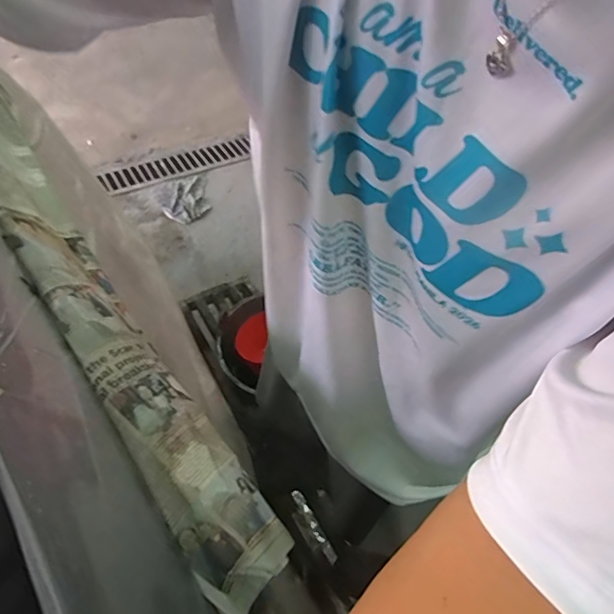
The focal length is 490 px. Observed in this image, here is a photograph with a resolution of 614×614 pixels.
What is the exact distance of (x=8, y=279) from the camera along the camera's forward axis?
490 mm

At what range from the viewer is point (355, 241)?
29.3 cm

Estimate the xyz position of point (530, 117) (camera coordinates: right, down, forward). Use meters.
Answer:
(0.078, -0.066, 0.169)

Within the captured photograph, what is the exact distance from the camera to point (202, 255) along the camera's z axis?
2428mm

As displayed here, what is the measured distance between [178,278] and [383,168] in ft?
7.15

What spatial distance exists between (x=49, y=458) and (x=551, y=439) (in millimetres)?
351

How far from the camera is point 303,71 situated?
0.23 metres

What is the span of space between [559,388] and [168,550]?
36.7 cm

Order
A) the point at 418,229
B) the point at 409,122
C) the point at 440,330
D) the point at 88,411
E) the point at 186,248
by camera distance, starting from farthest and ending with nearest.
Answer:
1. the point at 186,248
2. the point at 88,411
3. the point at 440,330
4. the point at 418,229
5. the point at 409,122

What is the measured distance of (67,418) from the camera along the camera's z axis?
0.41m

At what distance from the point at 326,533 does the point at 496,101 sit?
105.7 centimetres

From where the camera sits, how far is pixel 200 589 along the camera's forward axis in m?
0.43

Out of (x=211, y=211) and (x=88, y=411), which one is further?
(x=211, y=211)

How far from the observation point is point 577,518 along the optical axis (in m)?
0.17

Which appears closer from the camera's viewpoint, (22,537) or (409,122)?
(409,122)

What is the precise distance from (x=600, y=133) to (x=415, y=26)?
0.254 feet

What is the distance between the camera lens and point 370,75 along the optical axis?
0.670ft

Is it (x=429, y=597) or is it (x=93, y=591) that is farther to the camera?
(x=93, y=591)

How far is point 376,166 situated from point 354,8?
2.66 inches

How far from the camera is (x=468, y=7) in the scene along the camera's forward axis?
0.17 m

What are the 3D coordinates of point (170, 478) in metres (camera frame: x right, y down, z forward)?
(-0.125, 0.158, 0.445)

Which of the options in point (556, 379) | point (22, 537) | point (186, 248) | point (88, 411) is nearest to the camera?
point (556, 379)

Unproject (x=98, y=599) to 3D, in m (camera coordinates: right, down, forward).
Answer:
(-0.137, 0.191, 0.318)
